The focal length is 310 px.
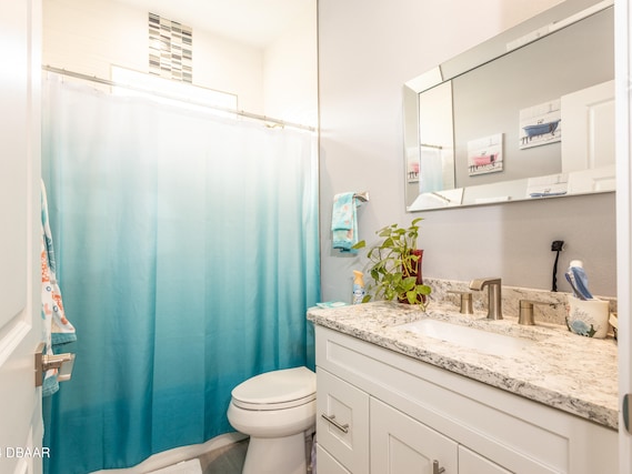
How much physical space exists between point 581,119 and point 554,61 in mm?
218

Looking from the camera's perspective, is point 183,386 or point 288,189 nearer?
point 183,386

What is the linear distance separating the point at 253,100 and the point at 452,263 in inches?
86.2

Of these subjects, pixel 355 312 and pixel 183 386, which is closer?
pixel 355 312

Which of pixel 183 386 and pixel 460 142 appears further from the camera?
pixel 183 386

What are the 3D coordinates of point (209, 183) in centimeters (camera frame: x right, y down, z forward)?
(-56, -28, 167)

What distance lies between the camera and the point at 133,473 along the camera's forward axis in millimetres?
1474

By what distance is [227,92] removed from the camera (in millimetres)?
2572

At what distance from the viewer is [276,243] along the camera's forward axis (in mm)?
1862

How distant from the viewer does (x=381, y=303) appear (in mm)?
1363

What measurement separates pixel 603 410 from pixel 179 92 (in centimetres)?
284

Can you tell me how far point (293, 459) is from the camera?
143cm

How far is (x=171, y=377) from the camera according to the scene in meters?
1.55

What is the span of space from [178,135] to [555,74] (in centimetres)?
157

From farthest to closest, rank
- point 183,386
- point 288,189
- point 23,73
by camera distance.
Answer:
point 288,189 > point 183,386 > point 23,73

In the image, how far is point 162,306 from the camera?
1.53 m

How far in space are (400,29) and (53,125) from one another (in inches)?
62.5

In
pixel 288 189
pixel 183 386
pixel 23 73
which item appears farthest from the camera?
pixel 288 189

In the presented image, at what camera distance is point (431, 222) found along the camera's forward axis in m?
1.38

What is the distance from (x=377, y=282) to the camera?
145 centimetres

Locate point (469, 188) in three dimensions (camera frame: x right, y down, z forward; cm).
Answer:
(60, -19, 123)

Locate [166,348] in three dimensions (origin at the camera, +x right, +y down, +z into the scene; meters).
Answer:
(-0.73, 0.54, 1.54)

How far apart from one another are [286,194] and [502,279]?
4.01ft
